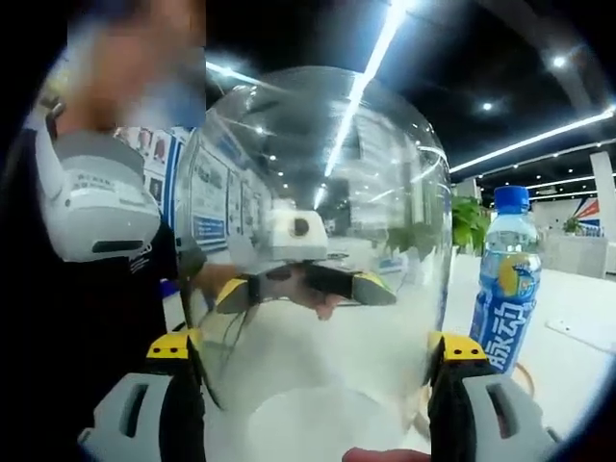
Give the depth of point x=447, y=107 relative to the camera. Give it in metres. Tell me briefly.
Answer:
Looks like 2.1 meters.
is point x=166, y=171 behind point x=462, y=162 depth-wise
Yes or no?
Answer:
no
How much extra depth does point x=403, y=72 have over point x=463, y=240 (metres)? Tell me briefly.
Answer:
Something like 1.3 meters.
